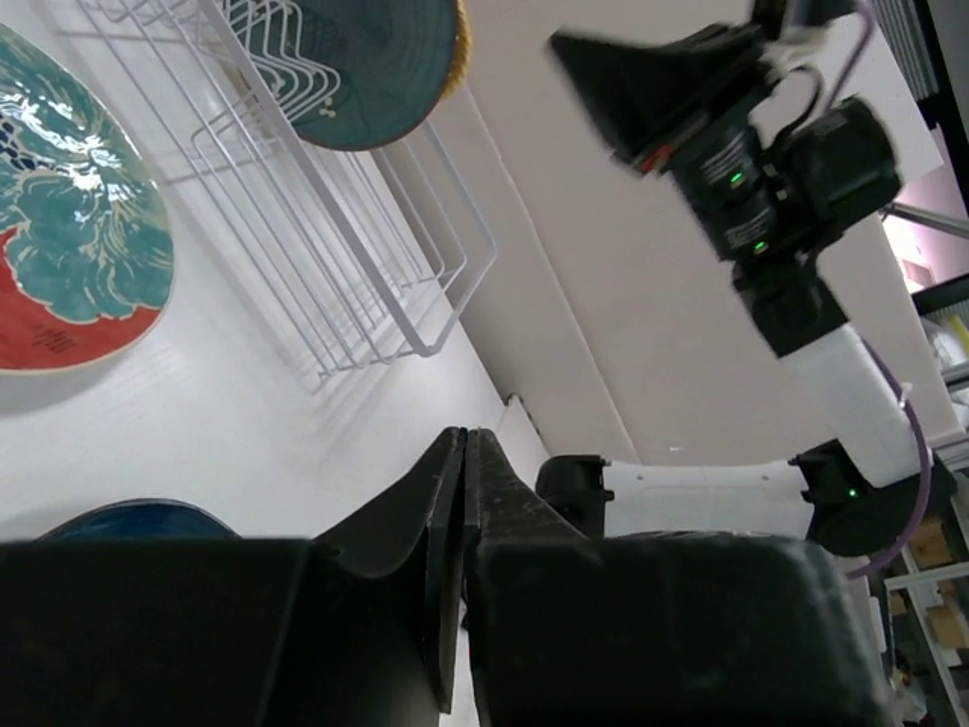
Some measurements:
Which way is the plate @ (85, 238) from the fingertips, left or right, and how far?
Answer:
23 cm left
How far ahead, along the approach direction, is the plate @ (85, 238) from the gripper fingers?
Answer:
about 19 cm
